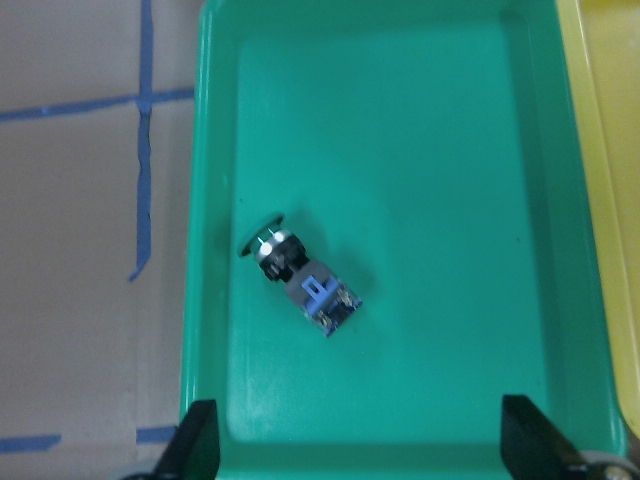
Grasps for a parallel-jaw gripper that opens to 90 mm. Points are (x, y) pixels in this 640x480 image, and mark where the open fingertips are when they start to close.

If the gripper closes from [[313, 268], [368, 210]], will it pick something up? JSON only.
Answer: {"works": false, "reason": "finger_hits_object"}

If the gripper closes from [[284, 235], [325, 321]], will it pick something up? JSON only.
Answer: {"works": false, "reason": "too_narrow"}

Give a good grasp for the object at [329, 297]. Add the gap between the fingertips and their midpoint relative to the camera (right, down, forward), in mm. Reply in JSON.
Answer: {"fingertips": [[275, 306], [333, 250]], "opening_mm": 51, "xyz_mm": [-11, 25, 296]}

